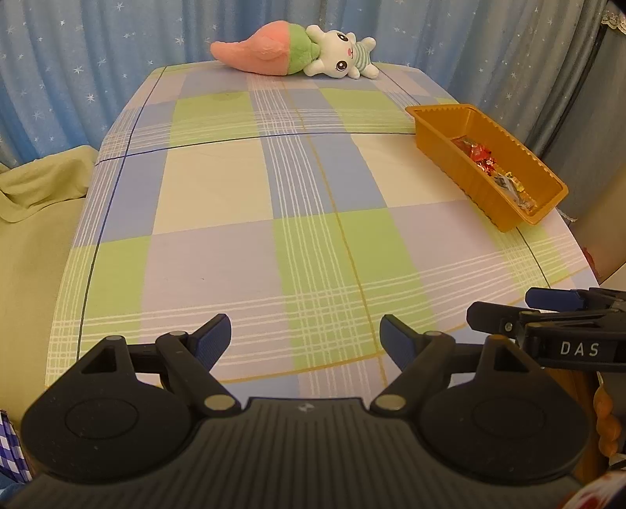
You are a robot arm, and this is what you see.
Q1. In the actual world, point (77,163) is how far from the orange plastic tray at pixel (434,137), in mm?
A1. 951 mm

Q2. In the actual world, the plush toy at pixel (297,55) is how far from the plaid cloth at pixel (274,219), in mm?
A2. 414 mm

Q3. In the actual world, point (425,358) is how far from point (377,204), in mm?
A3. 305 mm

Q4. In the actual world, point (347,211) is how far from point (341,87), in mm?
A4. 374 mm

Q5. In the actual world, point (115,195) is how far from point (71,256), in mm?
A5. 108 mm

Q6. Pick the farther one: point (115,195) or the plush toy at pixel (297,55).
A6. The plush toy at pixel (297,55)

